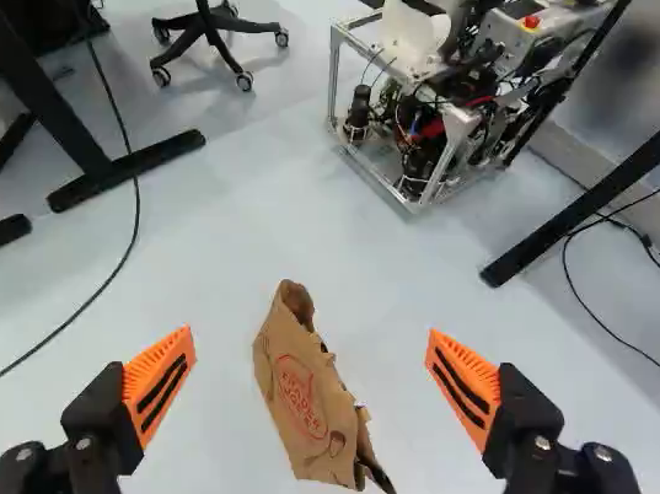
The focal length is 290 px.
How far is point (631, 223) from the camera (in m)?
0.995
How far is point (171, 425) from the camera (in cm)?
74.6
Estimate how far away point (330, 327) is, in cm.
85.5
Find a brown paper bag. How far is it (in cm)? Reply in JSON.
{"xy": [321, 425], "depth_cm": 56.9}
